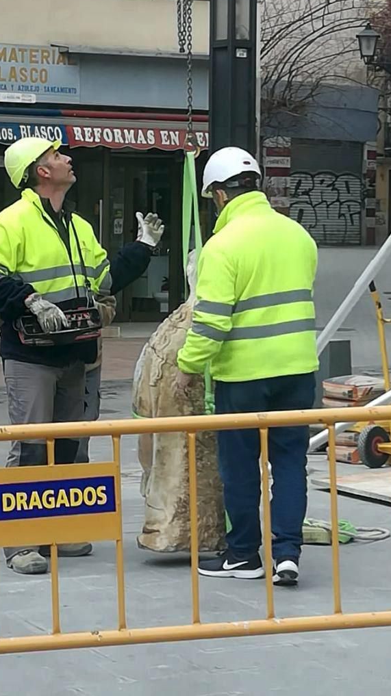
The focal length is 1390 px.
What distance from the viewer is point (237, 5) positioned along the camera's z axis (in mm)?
7249

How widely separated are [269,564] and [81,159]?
16362 millimetres

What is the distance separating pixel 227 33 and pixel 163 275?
1456 cm

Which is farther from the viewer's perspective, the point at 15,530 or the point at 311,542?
the point at 311,542

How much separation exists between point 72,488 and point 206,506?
2.14 metres

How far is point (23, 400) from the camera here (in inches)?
246

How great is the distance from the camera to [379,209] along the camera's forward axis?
1614 inches

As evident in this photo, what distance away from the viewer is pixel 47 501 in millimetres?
4270

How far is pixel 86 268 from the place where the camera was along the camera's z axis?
642 centimetres

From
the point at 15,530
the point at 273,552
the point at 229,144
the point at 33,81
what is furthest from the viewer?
the point at 33,81

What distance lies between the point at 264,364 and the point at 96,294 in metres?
1.10

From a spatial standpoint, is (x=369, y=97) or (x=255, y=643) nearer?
(x=255, y=643)

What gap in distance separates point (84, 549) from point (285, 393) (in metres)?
1.30

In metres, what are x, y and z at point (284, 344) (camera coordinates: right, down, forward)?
(0.37, -0.01, 5.83)

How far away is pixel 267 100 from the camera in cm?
3024

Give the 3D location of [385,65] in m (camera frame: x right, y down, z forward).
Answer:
(3.86, -5.76, 28.14)

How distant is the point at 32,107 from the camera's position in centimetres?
1971

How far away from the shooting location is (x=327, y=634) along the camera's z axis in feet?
17.0

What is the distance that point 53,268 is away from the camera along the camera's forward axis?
6.28m

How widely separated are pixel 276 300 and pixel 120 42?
1513cm

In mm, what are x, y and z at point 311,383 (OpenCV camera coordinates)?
(501, 153, 5984)

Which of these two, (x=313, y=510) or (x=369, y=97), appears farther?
(x=369, y=97)

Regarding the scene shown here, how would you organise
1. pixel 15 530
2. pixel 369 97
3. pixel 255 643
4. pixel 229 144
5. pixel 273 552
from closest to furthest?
pixel 15 530 → pixel 255 643 → pixel 273 552 → pixel 229 144 → pixel 369 97
